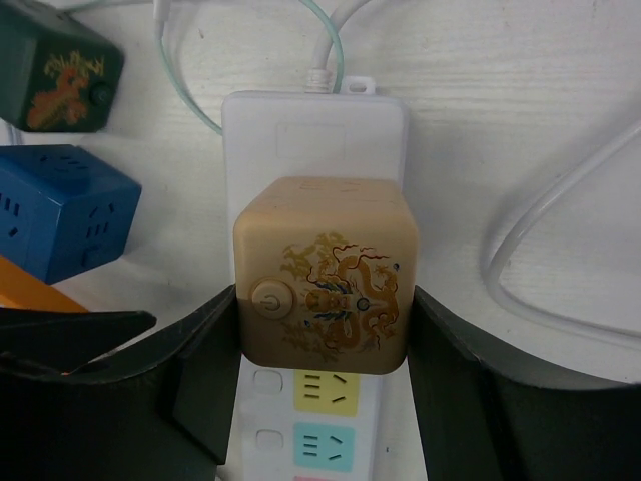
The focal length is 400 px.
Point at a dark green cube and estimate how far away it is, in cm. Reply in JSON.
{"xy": [61, 69], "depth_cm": 20.5}
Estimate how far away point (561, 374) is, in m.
0.067
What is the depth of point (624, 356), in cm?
20.3
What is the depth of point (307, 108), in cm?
16.0
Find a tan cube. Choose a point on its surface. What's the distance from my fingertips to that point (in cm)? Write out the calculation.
Where the fingertips would meet: pixel (324, 294), depth ~ 14.9 cm
Tan cube: pixel (326, 248), depth ~ 11.3 cm
Ahead = object depth - fingertip depth = 11.3 - 14.9 = -3.6 cm
Right of the fingertips ~ 0.1 cm
Down from the fingertips ~ -1.8 cm
Distance = sqrt(ahead**2 + right**2 + down**2) = sqrt((-3.6)**2 + 0.1**2 + (-1.8)**2) = 4.0 cm
